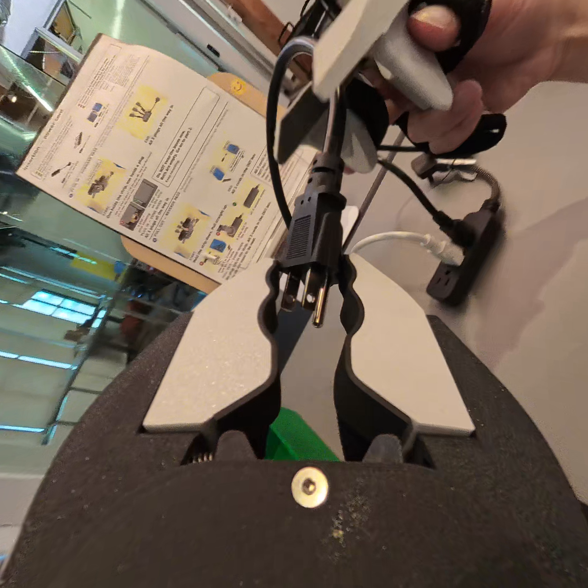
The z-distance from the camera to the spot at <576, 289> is 25.9cm.
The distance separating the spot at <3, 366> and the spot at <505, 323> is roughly 564.8cm.
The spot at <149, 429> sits 6.5cm from the camera.
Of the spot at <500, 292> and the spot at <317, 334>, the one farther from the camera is the spot at <317, 334>.
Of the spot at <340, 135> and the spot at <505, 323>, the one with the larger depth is the spot at <505, 323>.
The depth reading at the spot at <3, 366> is 420.3cm.
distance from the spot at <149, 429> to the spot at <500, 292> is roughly 36.1cm
